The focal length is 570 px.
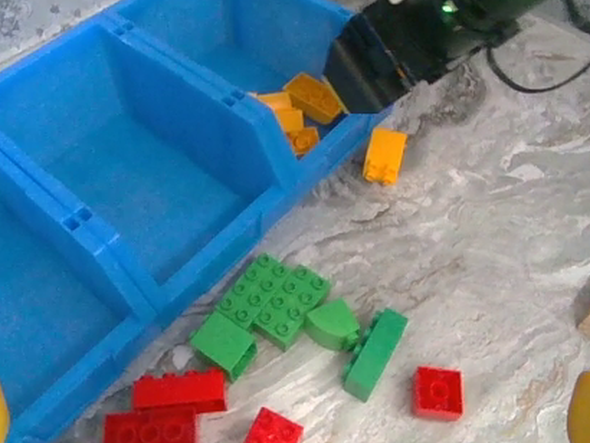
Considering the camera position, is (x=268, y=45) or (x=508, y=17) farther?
(x=268, y=45)

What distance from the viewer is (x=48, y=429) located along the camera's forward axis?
37.4 centimetres

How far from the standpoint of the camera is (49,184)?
39.4 centimetres

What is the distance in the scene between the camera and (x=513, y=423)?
0.421 m

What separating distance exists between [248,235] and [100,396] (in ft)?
0.537

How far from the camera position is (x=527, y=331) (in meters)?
0.461

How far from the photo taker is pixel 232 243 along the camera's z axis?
0.437m

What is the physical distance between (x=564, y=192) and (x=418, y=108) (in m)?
0.166

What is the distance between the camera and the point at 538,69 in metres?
0.634

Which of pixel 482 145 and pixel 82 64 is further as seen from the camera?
pixel 482 145

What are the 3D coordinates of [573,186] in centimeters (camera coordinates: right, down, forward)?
(26.5, -3.4, 54.4)

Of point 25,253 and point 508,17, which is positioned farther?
point 25,253

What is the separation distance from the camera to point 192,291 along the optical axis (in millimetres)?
428

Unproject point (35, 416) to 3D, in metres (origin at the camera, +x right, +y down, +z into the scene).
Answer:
(-0.167, 0.125, 0.360)

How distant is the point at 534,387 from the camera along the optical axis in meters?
0.437

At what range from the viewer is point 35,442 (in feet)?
1.205

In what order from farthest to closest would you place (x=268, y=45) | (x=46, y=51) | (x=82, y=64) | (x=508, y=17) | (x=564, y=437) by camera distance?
(x=268, y=45) > (x=82, y=64) > (x=46, y=51) > (x=564, y=437) > (x=508, y=17)

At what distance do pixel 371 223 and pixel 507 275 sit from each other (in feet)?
0.403

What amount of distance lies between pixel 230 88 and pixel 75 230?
0.167 metres

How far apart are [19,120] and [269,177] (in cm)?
23.4

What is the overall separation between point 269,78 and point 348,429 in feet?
1.217

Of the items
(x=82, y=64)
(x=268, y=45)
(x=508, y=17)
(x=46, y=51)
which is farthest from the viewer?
(x=268, y=45)

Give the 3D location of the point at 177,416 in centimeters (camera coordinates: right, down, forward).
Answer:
(-8.3, 13.7, 40.0)
